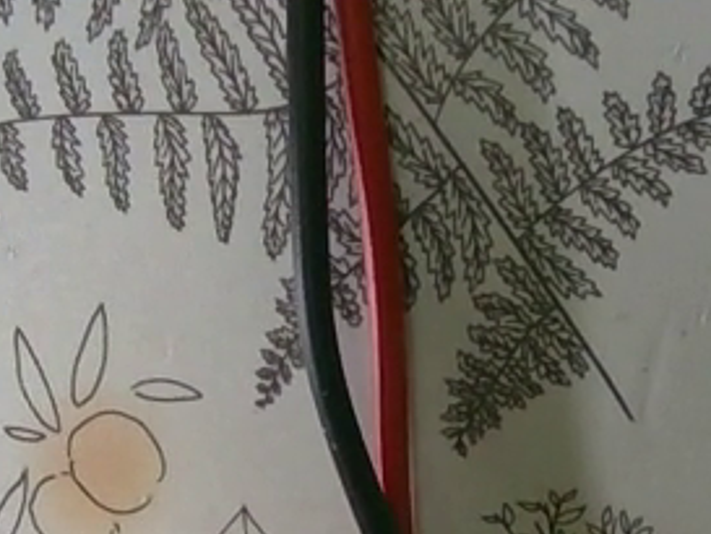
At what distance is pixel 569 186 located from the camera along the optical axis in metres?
0.09

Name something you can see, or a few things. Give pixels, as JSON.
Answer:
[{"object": "red-and-black cable", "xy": [378, 295]}]

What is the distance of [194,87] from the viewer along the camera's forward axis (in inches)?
3.80

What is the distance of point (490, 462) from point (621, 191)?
27 mm

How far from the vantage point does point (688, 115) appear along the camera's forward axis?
3.51 inches

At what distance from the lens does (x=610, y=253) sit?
0.09m

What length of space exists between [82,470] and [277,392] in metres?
0.02

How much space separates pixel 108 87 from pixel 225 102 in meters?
0.01

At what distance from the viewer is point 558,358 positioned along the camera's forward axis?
92 millimetres

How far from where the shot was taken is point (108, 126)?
3.87 inches

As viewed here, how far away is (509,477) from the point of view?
0.09 meters

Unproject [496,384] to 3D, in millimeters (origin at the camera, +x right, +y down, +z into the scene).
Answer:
(13, 11, 94)

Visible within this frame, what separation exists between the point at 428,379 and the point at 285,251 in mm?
18

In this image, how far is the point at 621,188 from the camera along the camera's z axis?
9.1 cm

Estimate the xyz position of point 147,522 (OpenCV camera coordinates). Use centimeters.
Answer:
(-2.1, 2.6, 10.1)
